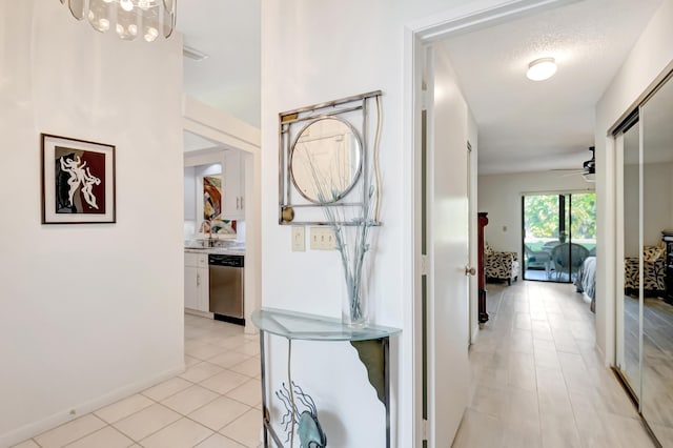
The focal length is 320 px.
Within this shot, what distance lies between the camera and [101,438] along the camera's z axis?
1.90 m

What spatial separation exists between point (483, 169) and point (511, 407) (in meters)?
5.71

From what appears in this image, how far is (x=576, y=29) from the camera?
1992 millimetres

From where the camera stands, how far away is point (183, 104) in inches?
108

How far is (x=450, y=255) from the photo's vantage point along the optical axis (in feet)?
6.10

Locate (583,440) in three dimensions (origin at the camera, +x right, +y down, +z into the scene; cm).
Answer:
(145, 127, 191)

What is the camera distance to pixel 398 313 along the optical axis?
4.58 feet

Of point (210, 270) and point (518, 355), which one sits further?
point (210, 270)

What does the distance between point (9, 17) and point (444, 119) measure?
2.52m

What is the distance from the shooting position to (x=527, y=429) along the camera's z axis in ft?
6.57

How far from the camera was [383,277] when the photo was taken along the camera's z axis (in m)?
1.43

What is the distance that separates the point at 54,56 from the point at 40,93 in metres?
0.26

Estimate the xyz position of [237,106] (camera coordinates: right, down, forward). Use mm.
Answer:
(-1313, -1549, 4293)

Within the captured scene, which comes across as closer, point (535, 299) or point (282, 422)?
point (282, 422)

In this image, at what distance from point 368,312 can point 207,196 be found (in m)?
4.30

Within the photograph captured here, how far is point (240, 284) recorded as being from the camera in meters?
3.93

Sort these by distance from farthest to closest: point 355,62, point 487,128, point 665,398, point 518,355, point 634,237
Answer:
1. point 487,128
2. point 518,355
3. point 634,237
4. point 665,398
5. point 355,62

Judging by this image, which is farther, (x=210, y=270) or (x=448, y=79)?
(x=210, y=270)

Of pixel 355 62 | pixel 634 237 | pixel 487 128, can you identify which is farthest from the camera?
pixel 487 128

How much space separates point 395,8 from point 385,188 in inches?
30.9

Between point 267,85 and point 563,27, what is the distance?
5.97 ft

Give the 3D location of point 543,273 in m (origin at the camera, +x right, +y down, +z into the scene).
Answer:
(4.65, 1.12, 7.30)

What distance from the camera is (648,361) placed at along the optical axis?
2.05 meters
